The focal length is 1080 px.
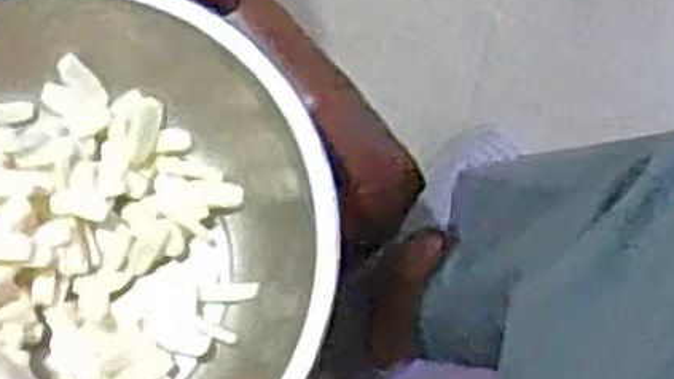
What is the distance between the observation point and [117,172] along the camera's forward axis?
2.285 feet

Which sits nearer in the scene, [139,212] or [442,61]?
[139,212]

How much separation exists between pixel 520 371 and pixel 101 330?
0.264m

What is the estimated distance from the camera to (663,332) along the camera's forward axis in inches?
19.42

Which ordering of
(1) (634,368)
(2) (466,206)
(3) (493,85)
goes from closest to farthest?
(1) (634,368)
(2) (466,206)
(3) (493,85)

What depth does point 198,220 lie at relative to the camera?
0.699m

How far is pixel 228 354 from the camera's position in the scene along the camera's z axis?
0.680m

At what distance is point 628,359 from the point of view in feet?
1.646

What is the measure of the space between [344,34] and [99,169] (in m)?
0.448

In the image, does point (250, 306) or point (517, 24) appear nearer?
point (250, 306)

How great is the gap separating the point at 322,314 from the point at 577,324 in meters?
0.148

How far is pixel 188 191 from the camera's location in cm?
70.3

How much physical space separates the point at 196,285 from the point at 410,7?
19.80 inches

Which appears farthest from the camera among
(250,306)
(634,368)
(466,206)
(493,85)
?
(493,85)

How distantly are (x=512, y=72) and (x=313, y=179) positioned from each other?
49.1 cm

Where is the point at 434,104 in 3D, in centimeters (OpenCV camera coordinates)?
(9.3, -8.3, 107.4)

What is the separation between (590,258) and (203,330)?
25.2cm

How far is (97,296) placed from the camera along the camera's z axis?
682mm

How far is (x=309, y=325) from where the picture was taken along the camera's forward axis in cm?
61.4

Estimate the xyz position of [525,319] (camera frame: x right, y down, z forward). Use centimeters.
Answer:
(9.6, 6.7, 56.5)

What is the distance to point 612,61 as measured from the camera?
3.585 ft

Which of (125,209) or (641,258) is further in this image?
(125,209)

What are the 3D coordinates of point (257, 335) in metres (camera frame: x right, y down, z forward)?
(-0.049, 0.090, 0.668)
